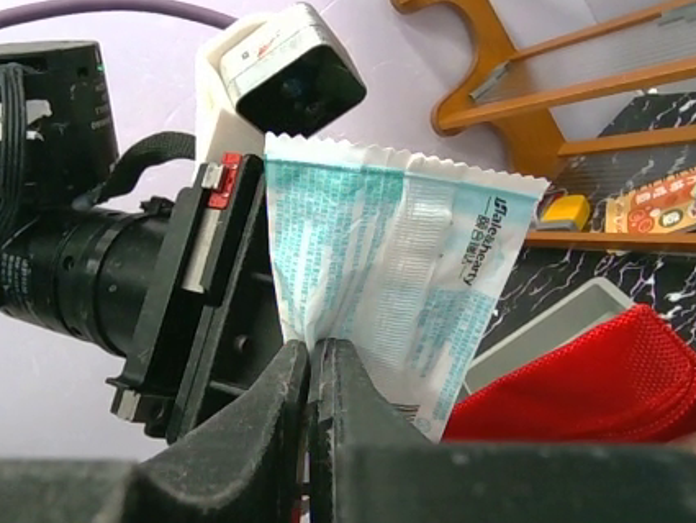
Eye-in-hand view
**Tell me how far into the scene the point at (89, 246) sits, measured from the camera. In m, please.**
Close to 0.241 m.

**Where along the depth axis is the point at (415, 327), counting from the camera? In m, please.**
Roughly 0.141 m.

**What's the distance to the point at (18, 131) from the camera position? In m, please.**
Roughly 0.228 m from the viewpoint.

